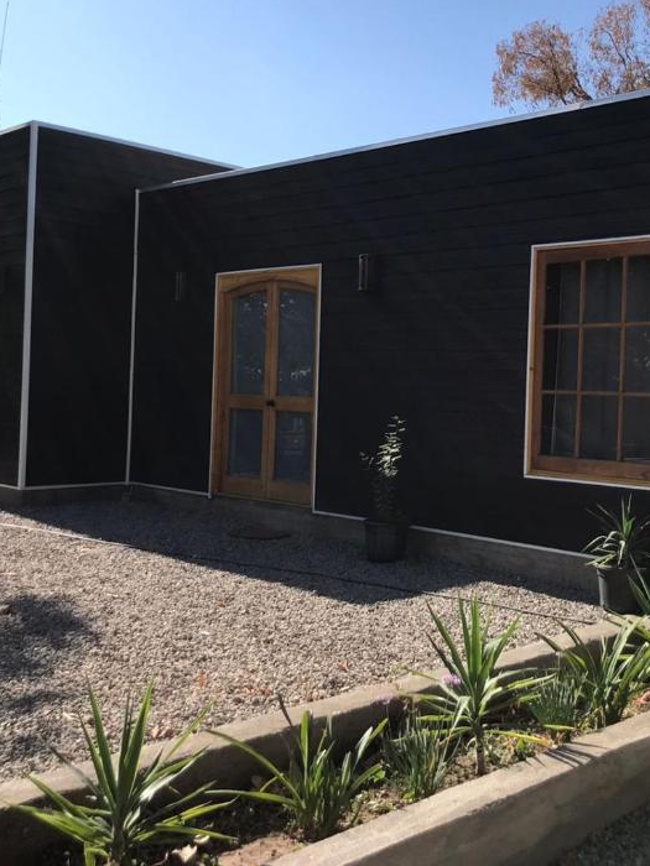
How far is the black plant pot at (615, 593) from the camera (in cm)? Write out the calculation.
Edge pixels: (617, 566), (617, 615)
Actual size: about 27.6 cm
Apparent size = 615 - 566 = 49 px
Focal length: about 920 px
Distance from the camera = focal length * actual size / apparent size = 920 * 27.6 / 49 = 518.2 cm
